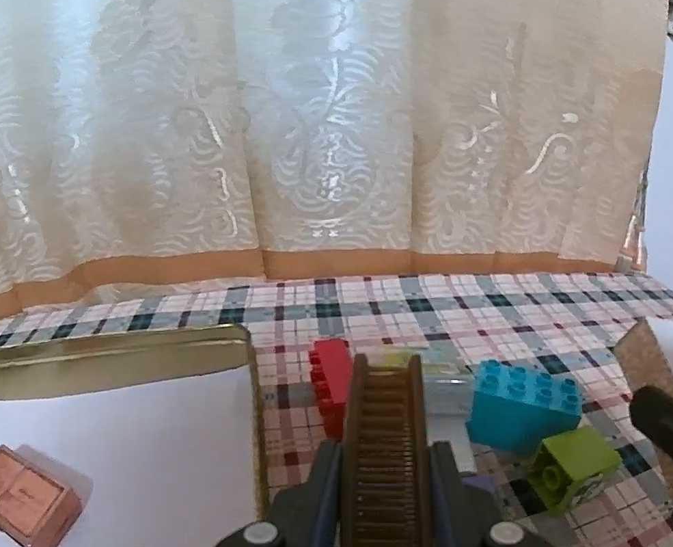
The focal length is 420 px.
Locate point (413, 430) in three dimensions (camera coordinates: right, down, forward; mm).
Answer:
(22, 45, 112)

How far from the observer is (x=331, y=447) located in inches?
4.20

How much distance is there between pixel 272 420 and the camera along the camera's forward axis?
0.241 m

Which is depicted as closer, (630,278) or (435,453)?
(435,453)

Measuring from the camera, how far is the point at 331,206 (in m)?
0.392

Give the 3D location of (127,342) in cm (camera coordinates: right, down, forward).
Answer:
(-13.6, 3.8, 24.3)

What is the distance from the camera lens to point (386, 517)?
0.303 ft

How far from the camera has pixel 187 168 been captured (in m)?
0.352

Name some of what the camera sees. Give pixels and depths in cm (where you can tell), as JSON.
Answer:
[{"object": "brown comb", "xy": [387, 498], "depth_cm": 9.6}, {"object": "pink box", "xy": [24, 501]}, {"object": "gold tray", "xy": [76, 347], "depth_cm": 23.5}]

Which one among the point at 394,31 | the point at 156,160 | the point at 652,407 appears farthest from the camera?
the point at 156,160

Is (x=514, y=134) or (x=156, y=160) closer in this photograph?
(x=156, y=160)

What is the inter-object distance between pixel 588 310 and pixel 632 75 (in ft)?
0.919

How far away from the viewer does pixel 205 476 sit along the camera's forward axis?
0.631ft

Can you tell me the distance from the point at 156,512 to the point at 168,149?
11.43 inches

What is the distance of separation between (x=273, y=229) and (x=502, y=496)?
0.306 metres

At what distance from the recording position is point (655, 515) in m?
0.155

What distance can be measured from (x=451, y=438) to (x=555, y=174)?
12.81 inches

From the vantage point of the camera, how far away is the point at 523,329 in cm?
34.3
